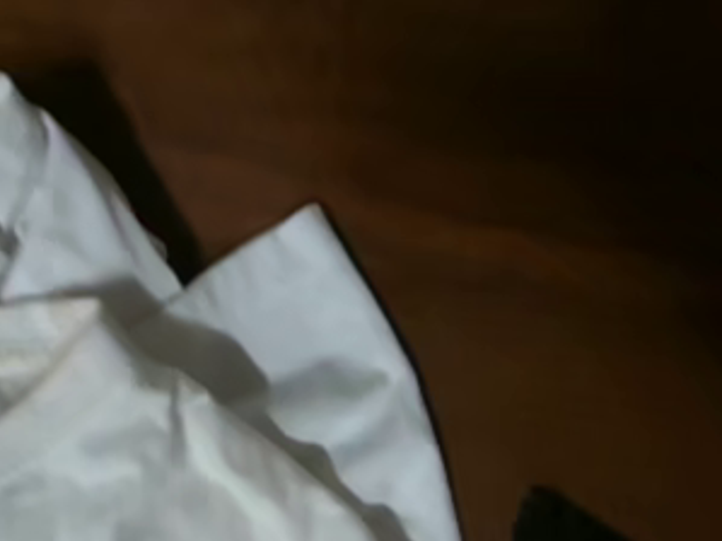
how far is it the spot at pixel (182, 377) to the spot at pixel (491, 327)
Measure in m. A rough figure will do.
I'd say 0.11 m.
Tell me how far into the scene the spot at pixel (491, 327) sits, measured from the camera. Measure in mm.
Around 280 mm.
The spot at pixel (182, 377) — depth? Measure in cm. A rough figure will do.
The depth is 25 cm.
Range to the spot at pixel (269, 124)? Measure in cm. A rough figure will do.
The depth is 28 cm.
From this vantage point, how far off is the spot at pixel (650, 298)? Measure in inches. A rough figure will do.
11 in, roughly.
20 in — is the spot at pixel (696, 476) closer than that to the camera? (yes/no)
yes
